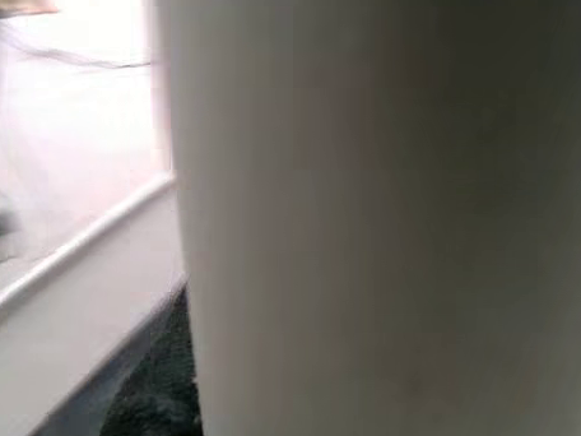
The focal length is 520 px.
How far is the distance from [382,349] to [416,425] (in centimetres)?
1.1

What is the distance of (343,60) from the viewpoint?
0.158 ft

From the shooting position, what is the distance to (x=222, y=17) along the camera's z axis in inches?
2.02

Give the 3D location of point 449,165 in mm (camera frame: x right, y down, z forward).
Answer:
(15, -5, 48)

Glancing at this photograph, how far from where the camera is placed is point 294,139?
0.170 feet

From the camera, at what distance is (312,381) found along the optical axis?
6.1cm

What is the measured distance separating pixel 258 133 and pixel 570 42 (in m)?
0.030

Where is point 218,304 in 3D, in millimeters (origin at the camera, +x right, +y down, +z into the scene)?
(-9, 11, 63)

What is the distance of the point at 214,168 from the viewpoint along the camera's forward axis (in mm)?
57

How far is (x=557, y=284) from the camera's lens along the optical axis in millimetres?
51

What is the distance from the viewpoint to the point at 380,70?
0.047 metres

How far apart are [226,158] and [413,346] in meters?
0.029

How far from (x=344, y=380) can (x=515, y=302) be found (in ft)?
0.068

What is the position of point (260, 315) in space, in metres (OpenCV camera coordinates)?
(-0.003, 0.011, 0.060)

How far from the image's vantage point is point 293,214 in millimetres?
54

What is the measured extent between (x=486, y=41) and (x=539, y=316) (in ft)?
0.093

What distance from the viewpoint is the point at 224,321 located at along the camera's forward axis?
0.207 feet

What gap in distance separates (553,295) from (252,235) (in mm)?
32
